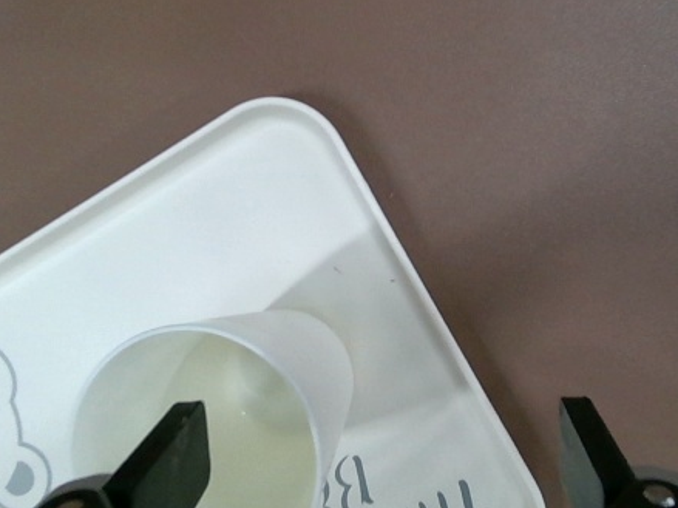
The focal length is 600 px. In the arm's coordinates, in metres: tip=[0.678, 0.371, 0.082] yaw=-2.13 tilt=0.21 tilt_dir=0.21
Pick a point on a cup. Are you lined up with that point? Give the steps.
Cup: pixel (261, 504)
Spot straight below the gripper: (423, 343)
Offset right in the picture: about -0.049 m
Offset up in the picture: about -0.045 m
Picture right, in the arm's axes = (cos(yaw), sin(yaw)) = (cos(-2.13), sin(-2.13)) = (-0.531, -0.848)
Picture up, in the arm's axes = (-sin(yaw), cos(yaw)) = (0.848, -0.531)
Move = offset right * picture right + offset up * picture up = -0.049 * (-0.531, -0.848) + (-0.045) * (0.848, -0.531) = (-0.012, 0.065) m
Target = tip + move = (0.678, 0.371) + (-0.012, 0.065) = (0.666, 0.436) m
Length of the move = sqrt((-0.012)^2 + 0.065^2) = 0.066 m
Lined up (within 0.02 m)? 0.066 >= 0.02, so no
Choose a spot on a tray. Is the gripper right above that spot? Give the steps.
Tray: pixel (255, 215)
Spot straight below the gripper: (423, 343)
Offset right in the picture: about -0.070 m
Offset up in the picture: about 0.053 m
Picture right, in the arm's axes = (cos(yaw), sin(yaw)) = (cos(-2.13), sin(-2.13)) = (-0.531, -0.848)
Picture up, in the arm's axes = (-sin(yaw), cos(yaw)) = (0.848, -0.531)
Move = offset right * picture right + offset up * picture up = -0.070 * (-0.531, -0.848) + 0.053 * (0.848, -0.531) = (0.082, 0.031) m
Target = tip + move = (0.678, 0.371) + (0.082, 0.031) = (0.760, 0.402) m
Length of the move = sqrt(0.082^2 + 0.031^2) = 0.088 m
Lined up (within 0.02 m)? 0.088 >= 0.02, so no
